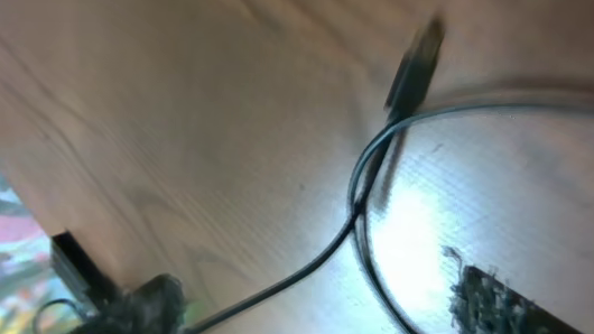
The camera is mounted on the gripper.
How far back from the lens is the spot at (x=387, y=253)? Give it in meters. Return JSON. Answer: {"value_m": 0.213}
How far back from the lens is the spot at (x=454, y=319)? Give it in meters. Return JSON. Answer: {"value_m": 0.085}
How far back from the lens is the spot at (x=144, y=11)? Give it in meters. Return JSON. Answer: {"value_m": 0.299}
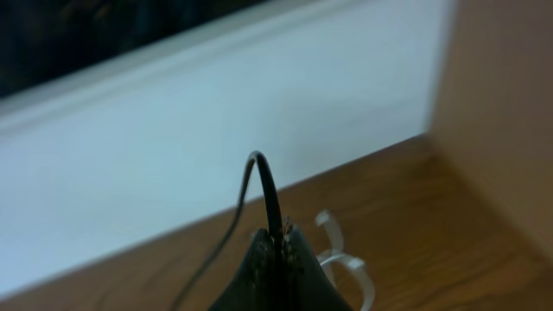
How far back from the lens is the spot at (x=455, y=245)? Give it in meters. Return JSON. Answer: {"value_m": 0.499}
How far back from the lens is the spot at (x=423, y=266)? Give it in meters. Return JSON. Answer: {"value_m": 0.490}
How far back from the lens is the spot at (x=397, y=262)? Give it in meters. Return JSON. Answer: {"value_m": 0.504}
